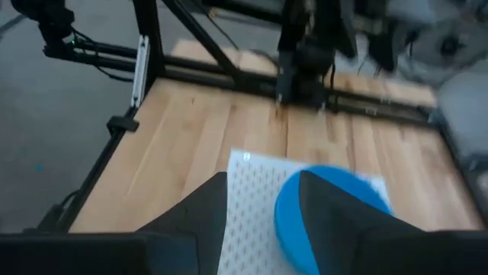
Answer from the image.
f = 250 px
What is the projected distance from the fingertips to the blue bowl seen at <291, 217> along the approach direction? About 0.098 metres
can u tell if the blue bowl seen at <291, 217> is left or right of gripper Right
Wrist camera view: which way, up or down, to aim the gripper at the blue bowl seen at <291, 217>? Down
